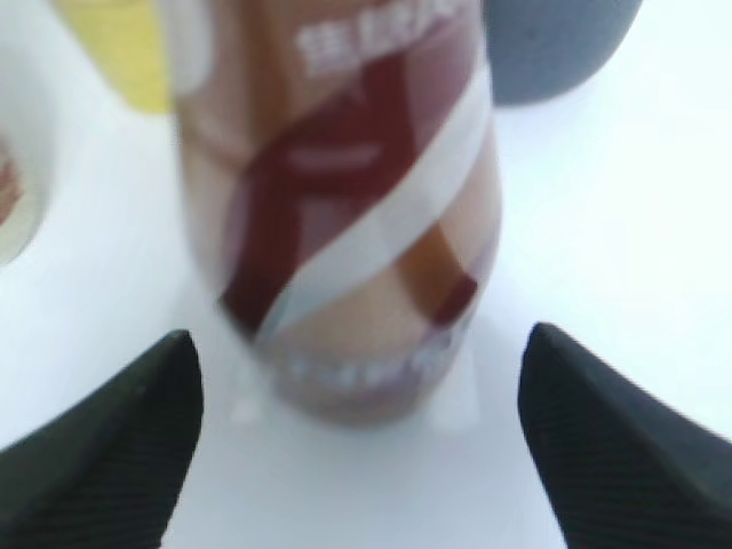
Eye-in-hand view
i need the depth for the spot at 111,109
19.8 centimeters or so.
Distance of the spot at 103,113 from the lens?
Approximately 19.8 centimeters.
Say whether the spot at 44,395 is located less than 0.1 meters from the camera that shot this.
no
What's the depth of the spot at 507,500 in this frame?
The depth is 14.2 centimeters.
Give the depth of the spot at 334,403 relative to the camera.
Looks like 15.2 centimeters.
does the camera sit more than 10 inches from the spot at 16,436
no
